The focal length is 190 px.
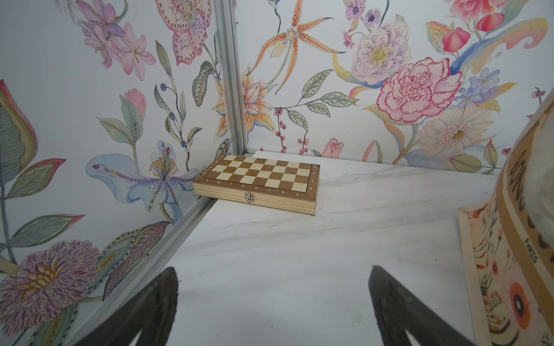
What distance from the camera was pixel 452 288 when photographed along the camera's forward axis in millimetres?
232

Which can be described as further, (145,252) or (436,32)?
(436,32)

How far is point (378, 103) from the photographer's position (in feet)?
1.532

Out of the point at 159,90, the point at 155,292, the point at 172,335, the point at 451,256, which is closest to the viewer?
the point at 155,292

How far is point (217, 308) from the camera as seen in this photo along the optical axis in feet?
0.720

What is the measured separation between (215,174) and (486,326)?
1.374ft

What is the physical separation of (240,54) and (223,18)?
79 millimetres

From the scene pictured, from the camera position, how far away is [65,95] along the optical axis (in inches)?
8.50

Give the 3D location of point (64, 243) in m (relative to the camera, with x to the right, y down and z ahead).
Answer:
(-0.249, 0.084, 0.229)

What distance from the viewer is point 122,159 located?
283mm

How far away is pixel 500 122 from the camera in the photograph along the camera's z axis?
0.421m

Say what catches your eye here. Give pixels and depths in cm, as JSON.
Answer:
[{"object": "folded wooden chessboard", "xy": [260, 179], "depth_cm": 38.2}]

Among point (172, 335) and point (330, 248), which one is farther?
point (330, 248)

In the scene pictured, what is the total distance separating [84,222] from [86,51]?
196mm

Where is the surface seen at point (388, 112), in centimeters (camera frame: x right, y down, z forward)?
(27.7, -12.8, 47.0)

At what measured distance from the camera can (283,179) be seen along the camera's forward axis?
0.380m

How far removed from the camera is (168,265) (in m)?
0.263

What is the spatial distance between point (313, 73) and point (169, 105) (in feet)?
1.086
